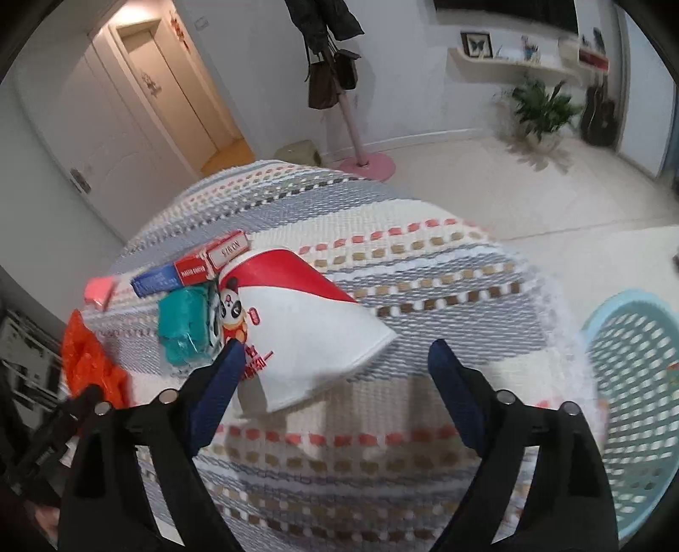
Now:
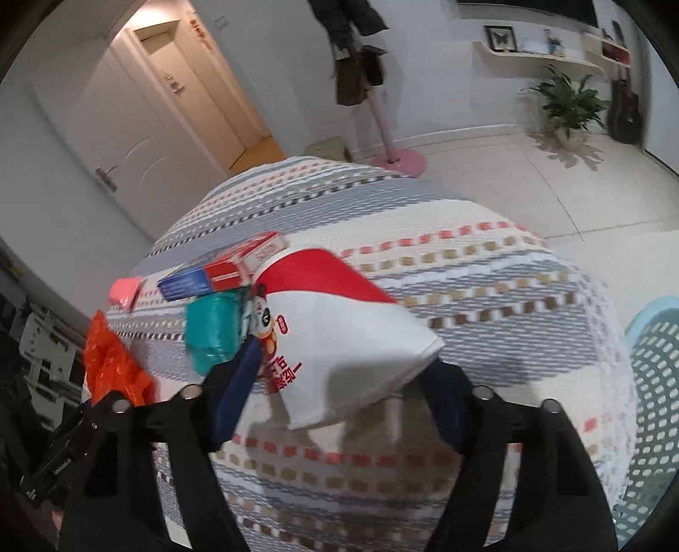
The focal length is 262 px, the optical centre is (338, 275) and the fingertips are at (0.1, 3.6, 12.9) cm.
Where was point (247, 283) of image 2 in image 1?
[213, 277]
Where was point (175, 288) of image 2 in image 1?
[147, 284]
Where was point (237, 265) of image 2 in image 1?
[204, 260]
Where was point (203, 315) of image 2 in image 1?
[174, 308]
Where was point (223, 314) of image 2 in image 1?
[193, 306]
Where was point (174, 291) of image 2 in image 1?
[146, 287]
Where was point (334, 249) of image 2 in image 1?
[293, 247]
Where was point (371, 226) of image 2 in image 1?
[327, 225]
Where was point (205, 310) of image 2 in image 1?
[176, 304]
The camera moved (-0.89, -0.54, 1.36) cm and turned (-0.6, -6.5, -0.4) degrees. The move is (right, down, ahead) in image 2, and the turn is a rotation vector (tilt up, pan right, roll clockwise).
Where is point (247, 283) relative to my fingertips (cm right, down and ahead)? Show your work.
In image 1: (213, 277)
Lens distortion: small
Corrected for the turn = (213, 277) rotated by (0.6, 6.5, 0.4) degrees = (248, 273)
Shift in y = 273 - 283 = -10 px
Pixels from centre = 273 - 275 = -2 px
Depth = (focal length * move down - pixels from centre * move ahead) / shift = (262 * (-0.54) - (-2) * 1.36) / (-10) = (-141.48 - (-2.72)) / (-10) = -138.76 / (-10) = 13.9 cm
Right of the camera ~ -5.0 cm
Down from the camera ~ 0.4 cm
Offset = (right, down, depth) - fingertips = (-5.0, 0.4, 13.9) - (0.1, 3.6, 12.9) = (-5.1, -3.2, 1.0) cm
Would closing now pinch that exact spot? no
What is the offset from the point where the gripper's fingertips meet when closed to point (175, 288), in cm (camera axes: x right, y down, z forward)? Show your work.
In image 1: (147, 284)
Lens distortion: too large to triangulate
Depth by eye ~ 15.4 cm
Right of the camera ~ -11.2 cm
Down from the camera ~ 0.9 cm
Offset = (right, down, depth) - fingertips = (-11.2, 0.9, 15.4) - (0.1, 3.6, 12.9) = (-11.3, -2.7, 2.5) cm
Would closing now pinch that exact spot? no
